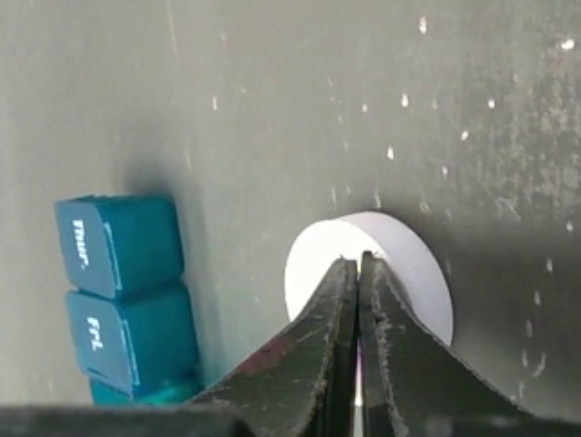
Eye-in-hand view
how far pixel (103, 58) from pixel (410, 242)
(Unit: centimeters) About 14.6 cm
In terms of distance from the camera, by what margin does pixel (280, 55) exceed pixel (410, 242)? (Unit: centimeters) About 2.4 cm
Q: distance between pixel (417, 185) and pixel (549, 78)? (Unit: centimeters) About 3.7 cm
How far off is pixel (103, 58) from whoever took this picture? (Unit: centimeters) About 24.4 cm
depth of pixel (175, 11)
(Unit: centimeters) About 20.1 cm
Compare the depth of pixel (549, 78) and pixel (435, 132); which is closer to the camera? Pixel (549, 78)
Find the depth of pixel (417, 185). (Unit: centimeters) About 14.0 cm
